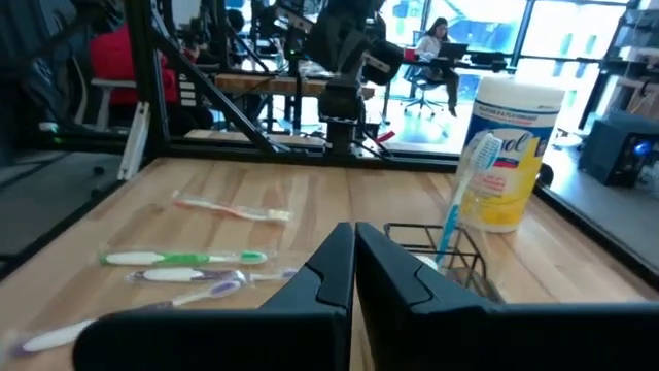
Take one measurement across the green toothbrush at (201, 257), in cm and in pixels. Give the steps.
Real size ~ 18.8 cm
Opposite edges: (99, 259), (267, 257)
Size in the image = sqrt((267 - 99)**2 + (259 - 257)**2) = 168 px
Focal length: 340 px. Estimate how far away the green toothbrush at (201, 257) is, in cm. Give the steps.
Distance from the camera = focal length * real size / size in the image = 340 * 18.8 / 168 = 38.0 cm
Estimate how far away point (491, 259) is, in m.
0.428
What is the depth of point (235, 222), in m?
0.467
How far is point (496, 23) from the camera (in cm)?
415.1
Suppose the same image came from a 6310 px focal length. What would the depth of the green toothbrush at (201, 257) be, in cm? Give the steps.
Distance from the camera = focal length * real size / size in the image = 6310 * 18.8 / 168 = 706.1 cm
